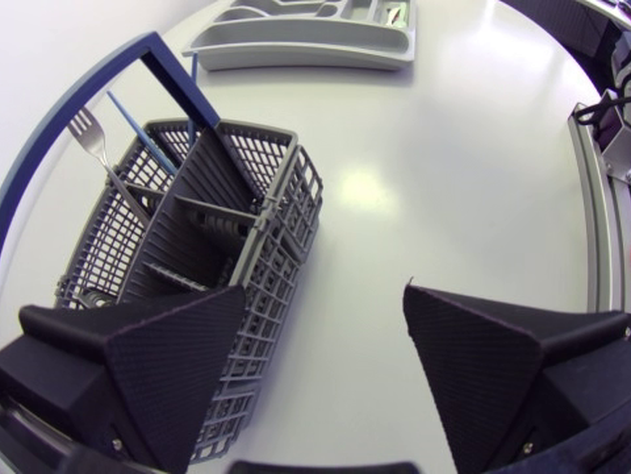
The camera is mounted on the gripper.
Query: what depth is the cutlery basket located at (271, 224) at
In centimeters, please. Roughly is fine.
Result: Its depth is about 17 cm.
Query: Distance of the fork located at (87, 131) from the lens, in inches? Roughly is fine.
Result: That's 7 in.
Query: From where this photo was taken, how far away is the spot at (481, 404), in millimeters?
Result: 56 mm.
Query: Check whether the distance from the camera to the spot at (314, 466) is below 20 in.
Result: Yes.
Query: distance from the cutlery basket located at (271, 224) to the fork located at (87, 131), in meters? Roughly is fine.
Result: I get 0.18 m.
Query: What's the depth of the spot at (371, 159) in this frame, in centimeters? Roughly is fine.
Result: It's roughly 30 cm from the lens.
